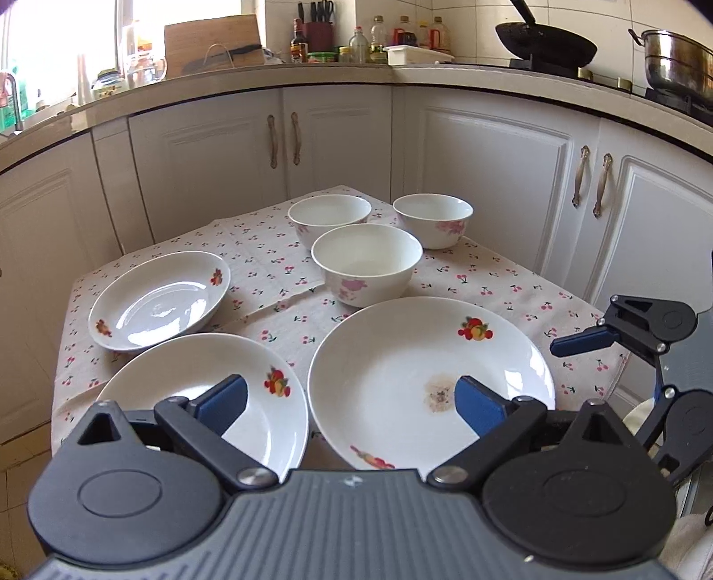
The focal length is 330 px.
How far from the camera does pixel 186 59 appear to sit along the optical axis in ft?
2.593

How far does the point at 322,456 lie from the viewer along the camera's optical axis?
0.212 metres

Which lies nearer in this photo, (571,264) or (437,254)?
(437,254)

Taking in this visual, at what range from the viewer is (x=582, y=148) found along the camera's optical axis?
534 millimetres

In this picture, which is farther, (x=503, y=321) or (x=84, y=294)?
(x=84, y=294)

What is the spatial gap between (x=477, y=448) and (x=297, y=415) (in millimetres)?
167

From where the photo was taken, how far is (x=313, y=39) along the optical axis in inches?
38.86

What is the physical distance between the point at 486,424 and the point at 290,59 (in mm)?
1365

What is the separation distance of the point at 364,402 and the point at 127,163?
2.316 feet

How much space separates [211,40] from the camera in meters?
0.811

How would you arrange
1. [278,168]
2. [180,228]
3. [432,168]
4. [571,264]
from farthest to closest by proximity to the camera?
[432,168] → [278,168] → [180,228] → [571,264]

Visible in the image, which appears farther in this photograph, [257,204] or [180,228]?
[257,204]

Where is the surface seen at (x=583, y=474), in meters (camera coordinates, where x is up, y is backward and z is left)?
(-0.035, -0.048, -0.046)

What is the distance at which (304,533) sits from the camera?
42 mm

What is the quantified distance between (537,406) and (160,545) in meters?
0.105

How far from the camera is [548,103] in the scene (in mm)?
543

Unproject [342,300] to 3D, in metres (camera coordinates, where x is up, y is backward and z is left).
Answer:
(-0.001, -0.330, 0.011)

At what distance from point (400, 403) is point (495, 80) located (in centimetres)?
72.0

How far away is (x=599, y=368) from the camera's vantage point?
0.828ft

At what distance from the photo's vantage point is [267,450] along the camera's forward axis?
0.704 feet

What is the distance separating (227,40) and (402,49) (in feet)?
1.998

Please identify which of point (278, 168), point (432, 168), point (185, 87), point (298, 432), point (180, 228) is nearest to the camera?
point (298, 432)

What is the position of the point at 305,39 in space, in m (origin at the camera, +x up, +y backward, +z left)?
(0.993, -0.976, 0.182)
